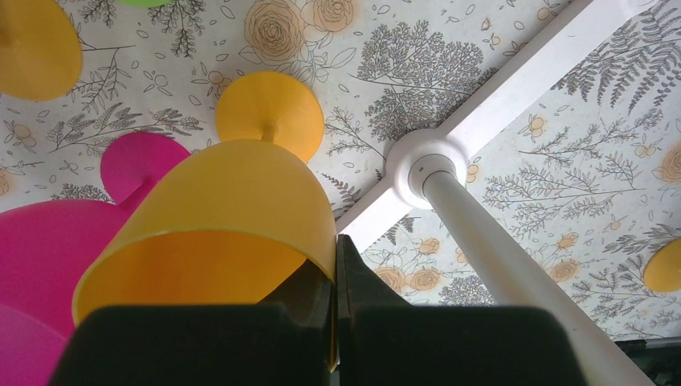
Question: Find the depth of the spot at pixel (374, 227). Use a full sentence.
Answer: Along the camera's viewing axis, the spot at pixel (374, 227) is 11.2 inches out.

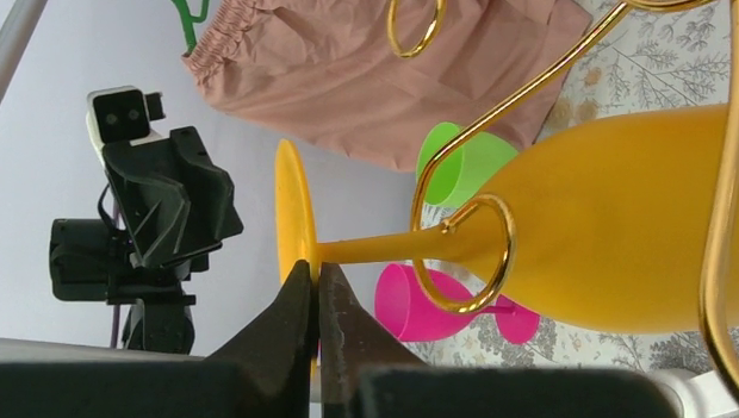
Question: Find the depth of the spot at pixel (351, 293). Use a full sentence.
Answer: Along the camera's viewing axis, the spot at pixel (351, 293) is 4.5 inches out.

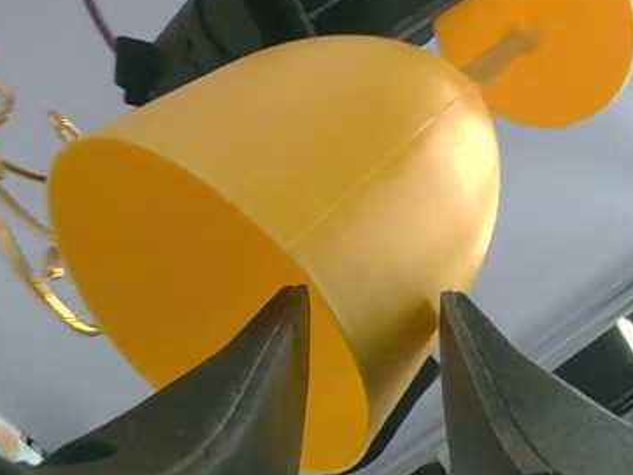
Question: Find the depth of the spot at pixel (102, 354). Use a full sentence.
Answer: Along the camera's viewing axis, the spot at pixel (102, 354) is 37.5 inches out.

